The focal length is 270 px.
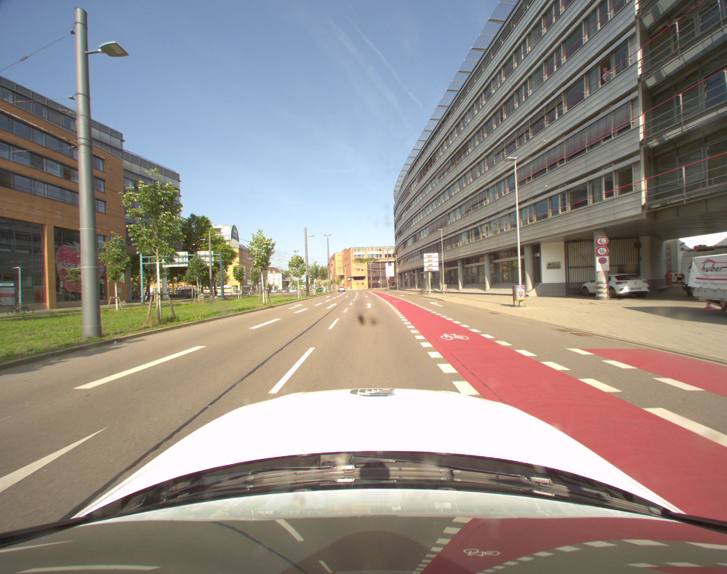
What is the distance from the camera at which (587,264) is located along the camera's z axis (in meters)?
21.2

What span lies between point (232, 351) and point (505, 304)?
1578 centimetres

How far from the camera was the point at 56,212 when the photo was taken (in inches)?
1373

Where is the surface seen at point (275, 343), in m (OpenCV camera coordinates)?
(-2.53, 1.55, 7.38)

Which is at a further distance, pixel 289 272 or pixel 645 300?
pixel 289 272

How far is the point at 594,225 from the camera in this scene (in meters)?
16.5

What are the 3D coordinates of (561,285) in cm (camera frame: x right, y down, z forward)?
(1536, -1, 2166)

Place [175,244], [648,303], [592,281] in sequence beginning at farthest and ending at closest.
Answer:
[592,281] → [648,303] → [175,244]

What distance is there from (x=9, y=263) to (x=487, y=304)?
164 feet

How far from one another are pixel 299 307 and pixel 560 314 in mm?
15196

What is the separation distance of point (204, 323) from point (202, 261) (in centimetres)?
2717

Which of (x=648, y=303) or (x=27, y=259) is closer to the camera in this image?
(x=648, y=303)

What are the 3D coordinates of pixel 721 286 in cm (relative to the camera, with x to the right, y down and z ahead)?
(1135, 5, 874)

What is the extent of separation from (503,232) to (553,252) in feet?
14.5

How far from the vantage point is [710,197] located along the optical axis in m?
12.8

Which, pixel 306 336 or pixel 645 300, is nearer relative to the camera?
pixel 306 336

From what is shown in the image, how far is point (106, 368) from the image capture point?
5.13 m

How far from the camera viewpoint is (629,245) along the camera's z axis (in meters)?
20.4

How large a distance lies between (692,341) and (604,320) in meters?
3.49

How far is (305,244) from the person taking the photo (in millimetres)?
37666

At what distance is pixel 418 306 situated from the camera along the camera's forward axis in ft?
61.2

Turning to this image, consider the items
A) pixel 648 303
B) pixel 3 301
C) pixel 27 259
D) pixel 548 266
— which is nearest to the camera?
pixel 648 303

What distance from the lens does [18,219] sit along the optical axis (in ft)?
102
